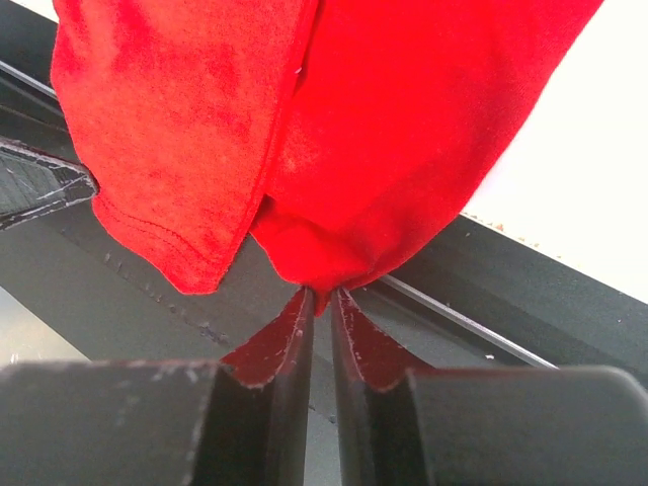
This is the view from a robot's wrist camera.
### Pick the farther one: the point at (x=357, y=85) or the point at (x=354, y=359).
the point at (x=357, y=85)

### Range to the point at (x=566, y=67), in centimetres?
roughly 10.5cm

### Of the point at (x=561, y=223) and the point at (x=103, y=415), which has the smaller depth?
the point at (x=103, y=415)

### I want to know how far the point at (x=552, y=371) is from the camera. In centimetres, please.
roughly 3.4cm

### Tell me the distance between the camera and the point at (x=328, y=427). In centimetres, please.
roughly 16.1cm

